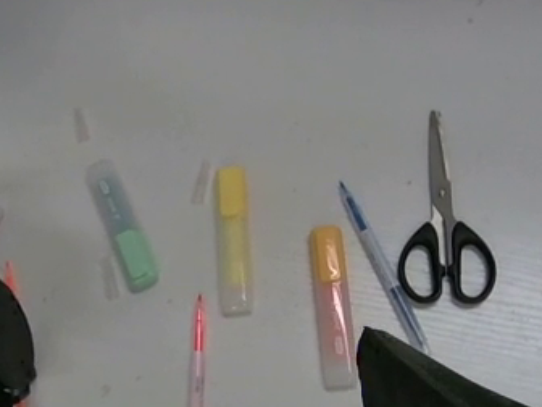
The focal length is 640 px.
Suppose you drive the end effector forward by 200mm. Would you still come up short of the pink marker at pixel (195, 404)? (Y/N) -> N.
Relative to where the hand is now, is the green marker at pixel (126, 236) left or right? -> Left.
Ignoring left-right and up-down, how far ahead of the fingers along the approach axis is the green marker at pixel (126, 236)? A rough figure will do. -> 10in.
